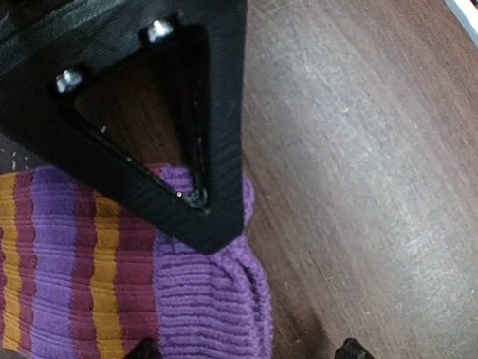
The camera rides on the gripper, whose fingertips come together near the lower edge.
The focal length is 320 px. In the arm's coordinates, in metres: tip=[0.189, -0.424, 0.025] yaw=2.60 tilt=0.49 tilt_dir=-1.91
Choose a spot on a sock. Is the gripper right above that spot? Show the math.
Sock: at (48, 272)
Spot straight below the gripper: (250, 348)
Gap right in the picture ≈ -0.081 m
Gap up in the picture ≈ 0.022 m
Picture right, in the arm's axes = (cos(yaw), sin(yaw)) = (cos(2.60), sin(2.60)) = (-0.857, 0.516)
Picture up, in the arm's axes = (-sin(yaw), cos(yaw)) = (-0.516, -0.857)
Move = gap right × picture right + gap up × picture up = -0.081 × (-0.857, 0.516) + 0.022 × (-0.516, -0.857) = (0.058, -0.061) m
Target = tip + move = (0.189, -0.424) + (0.058, -0.061) = (0.247, -0.485) m
Length of the move = √(0.058² + (-0.061)²) = 0.084 m
Lined up (within 0.02 m)? 0.084 ≥ 0.02, so no
